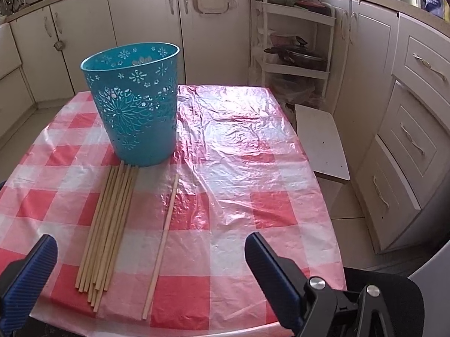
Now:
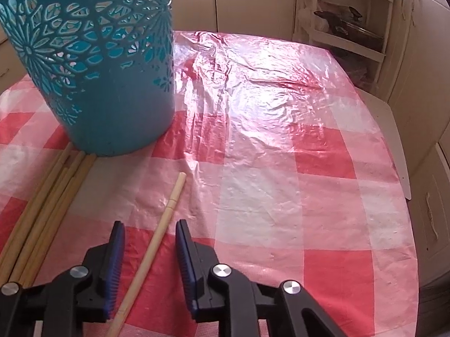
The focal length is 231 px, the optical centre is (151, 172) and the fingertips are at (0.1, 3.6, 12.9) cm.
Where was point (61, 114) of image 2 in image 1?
[124, 144]
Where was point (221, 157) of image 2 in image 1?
[204, 161]
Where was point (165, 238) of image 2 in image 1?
[187, 195]
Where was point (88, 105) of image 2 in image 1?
[143, 139]
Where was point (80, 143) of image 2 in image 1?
[131, 160]
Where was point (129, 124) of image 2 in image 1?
[159, 148]
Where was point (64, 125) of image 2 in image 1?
[122, 150]
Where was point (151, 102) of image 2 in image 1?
[169, 137]
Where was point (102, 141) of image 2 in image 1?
[145, 157]
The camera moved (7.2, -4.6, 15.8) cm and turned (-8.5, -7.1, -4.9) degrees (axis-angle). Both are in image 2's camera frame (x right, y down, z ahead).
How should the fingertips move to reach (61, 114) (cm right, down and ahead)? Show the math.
Match in image 1: (124, 144)
Lens distortion: too large to triangulate
Estimated depth ~ 15.3 cm
Right of the camera ~ -6.5 cm
Down from the camera ~ -4.2 cm
From the fingertips = (right, down, depth) - fingertips = (-6.5, -4.2, 15.3) - (0.1, 3.6, 12.9) = (-6.6, -7.8, 2.4) cm
Between the fingers? no
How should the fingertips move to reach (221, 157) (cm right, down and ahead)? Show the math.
Match in image 1: (204, 161)
Lens distortion: small
Without the rotation = (204, 161) rotated by (8.5, 7.1, 4.9) degrees = (239, 131)
Shift in y = 131 - 157 = -26 px
Pixels from centre = 131 - 172 = -41 px
Depth = (focal length * move down - pixels from centre * move ahead) / shift = (231 * (-4.6) - (-41) * 15.8) / (-26) = (-1062.6 - (-647.8)) / (-26) = -414.8 / (-26) = 16.0 cm
Right of the camera ~ 5.1 cm
Down from the camera ~ -1.1 cm
From the fingertips = (right, down, depth) - fingertips = (5.1, -1.1, 16.0) - (0.1, 3.6, 12.9) = (5.0, -4.7, 3.1) cm
Between the fingers? no
